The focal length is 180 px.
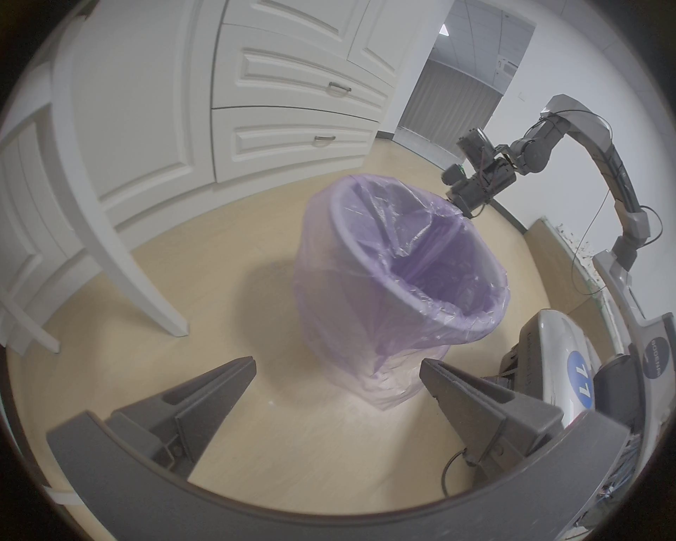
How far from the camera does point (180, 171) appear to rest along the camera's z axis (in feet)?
0.95

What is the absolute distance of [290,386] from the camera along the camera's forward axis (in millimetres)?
256

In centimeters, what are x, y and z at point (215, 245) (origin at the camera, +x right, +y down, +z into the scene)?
(-28.3, -6.0, 37.5)

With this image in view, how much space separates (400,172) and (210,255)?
122.5cm

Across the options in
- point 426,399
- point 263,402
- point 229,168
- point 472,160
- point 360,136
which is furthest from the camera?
point 360,136

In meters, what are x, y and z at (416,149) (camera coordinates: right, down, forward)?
(1.171, -1.800, 2.260)

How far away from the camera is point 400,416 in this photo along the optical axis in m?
0.26

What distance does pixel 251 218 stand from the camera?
0.46 m

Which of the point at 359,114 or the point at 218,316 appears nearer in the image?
the point at 218,316

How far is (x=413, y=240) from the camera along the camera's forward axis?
0.23 m

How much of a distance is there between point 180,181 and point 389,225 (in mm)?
450

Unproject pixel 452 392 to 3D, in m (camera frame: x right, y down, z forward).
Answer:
(0.049, 0.052, 0.061)

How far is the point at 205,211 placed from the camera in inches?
16.45

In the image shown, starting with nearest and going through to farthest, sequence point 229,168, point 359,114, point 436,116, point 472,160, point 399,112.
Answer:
point 472,160
point 229,168
point 359,114
point 399,112
point 436,116

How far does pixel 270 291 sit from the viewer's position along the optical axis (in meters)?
0.35

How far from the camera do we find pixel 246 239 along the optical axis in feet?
1.35

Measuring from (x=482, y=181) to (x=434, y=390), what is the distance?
1.187ft

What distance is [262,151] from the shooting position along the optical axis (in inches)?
16.91

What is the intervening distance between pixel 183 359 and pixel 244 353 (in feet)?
0.35

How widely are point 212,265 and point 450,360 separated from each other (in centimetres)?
57.6

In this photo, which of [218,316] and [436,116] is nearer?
[218,316]

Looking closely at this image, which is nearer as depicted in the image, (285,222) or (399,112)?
(285,222)

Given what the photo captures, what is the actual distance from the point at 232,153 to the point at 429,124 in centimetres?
575.9
